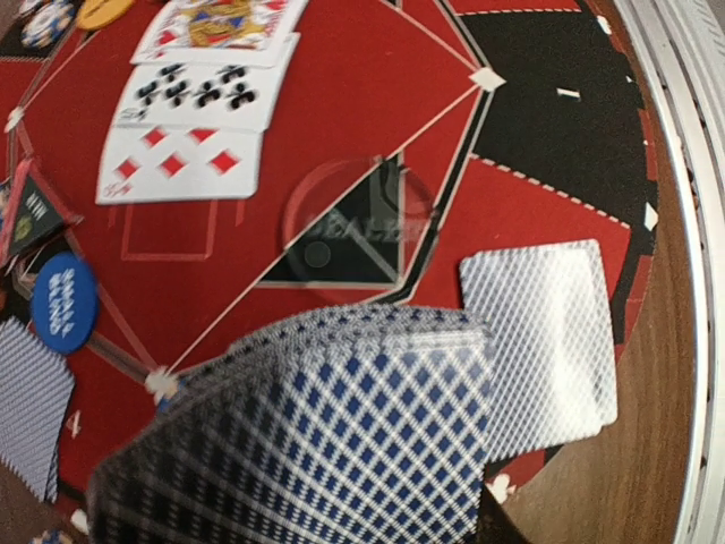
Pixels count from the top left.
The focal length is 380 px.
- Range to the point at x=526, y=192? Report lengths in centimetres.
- About 15.6 cm
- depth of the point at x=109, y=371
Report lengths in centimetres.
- About 14.4 cm
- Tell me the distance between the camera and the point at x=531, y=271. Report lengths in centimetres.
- About 15.0 cm
